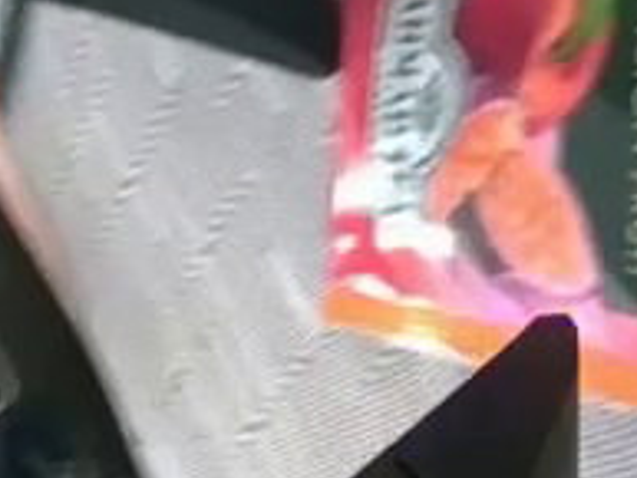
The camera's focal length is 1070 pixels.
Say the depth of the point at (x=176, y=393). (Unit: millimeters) Its depth is about 228mm.
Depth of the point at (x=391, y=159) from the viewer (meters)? Roughly 0.150m from the viewpoint.
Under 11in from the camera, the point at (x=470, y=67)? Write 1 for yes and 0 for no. 1
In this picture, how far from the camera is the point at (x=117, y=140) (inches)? The camera is 9.1in from the point at (x=117, y=140).
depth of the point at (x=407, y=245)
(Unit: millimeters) 149mm, roughly.
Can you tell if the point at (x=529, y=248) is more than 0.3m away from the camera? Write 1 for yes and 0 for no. 0
